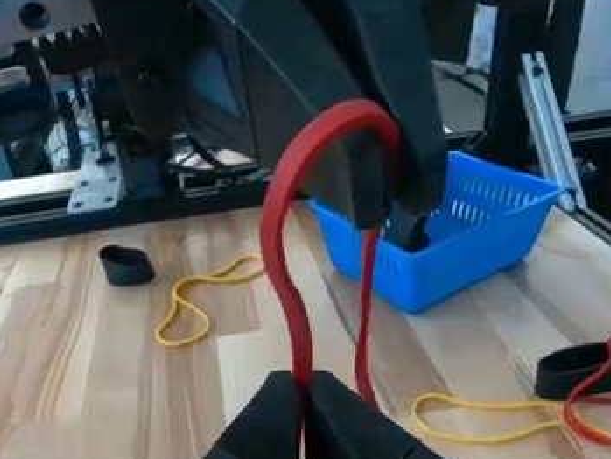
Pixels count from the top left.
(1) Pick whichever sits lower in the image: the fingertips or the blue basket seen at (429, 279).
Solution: the fingertips
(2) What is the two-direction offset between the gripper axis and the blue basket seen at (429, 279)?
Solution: 0.107 metres to the right; 0.060 metres down
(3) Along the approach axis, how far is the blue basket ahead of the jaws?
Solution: 0.262 metres
